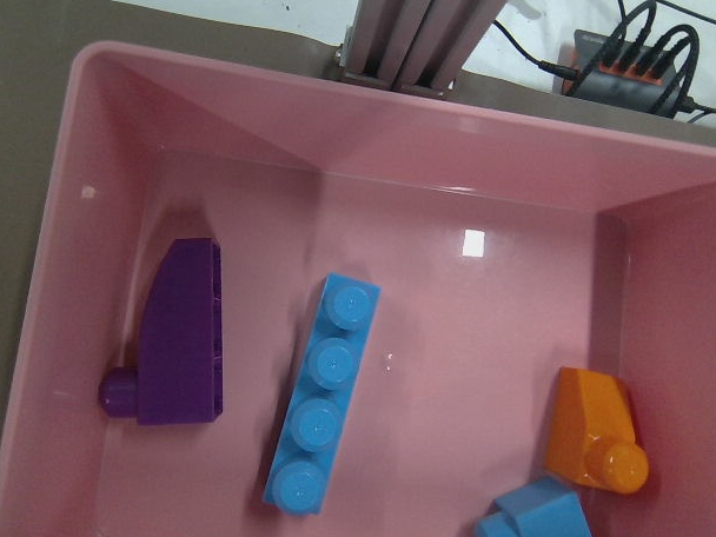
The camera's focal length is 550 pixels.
Is the spot at pixel (282, 400) out past 9 in from the camera? True or false? true
How much distance separates the camera from the spot at pixel (45, 335)? No need to be exact. about 9 in
Please tell me whether the spot at pixel (11, 530) or the spot at pixel (252, 410) is farther from the camera. the spot at pixel (252, 410)
What's the camera depth reading for the spot at pixel (186, 465)? No need to be exact. about 12 in
How far away does the spot at pixel (557, 264) sit from the point where this was shot? No need to be exact. about 14 in
